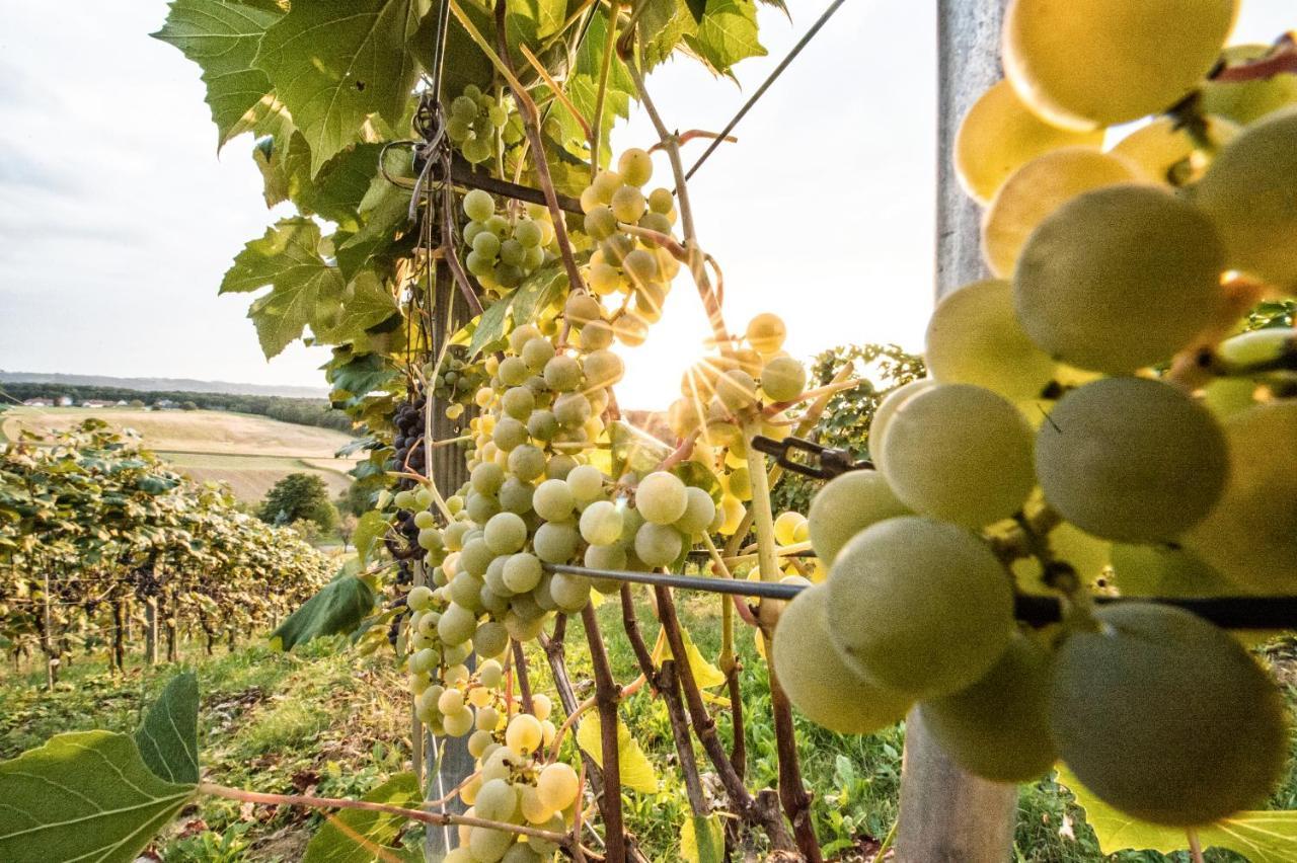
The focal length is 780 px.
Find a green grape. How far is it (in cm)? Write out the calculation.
Location: (1120, 279)
Edges: (1018, 312), (1221, 247)
Size in pixels = sqrt((1221 - 1018)**2 + (312 - 247)**2) = 213 px
Real size ~ 1.6 cm
Depth = focal length * real size / size in pixels = 780 * 1.6 / 213 = 5.9 cm
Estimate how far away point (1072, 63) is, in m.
0.06
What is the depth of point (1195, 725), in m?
0.05
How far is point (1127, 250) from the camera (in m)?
0.06
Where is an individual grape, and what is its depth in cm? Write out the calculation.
Location: (1167, 715)
Edges: (1061, 648), (1274, 783)
Size in pixels = sqrt((1274 - 1061)**2 + (783 - 648)**2) = 252 px
Real size ~ 1.8 cm
Depth = focal length * real size / size in pixels = 780 * 1.8 / 252 = 5.6 cm
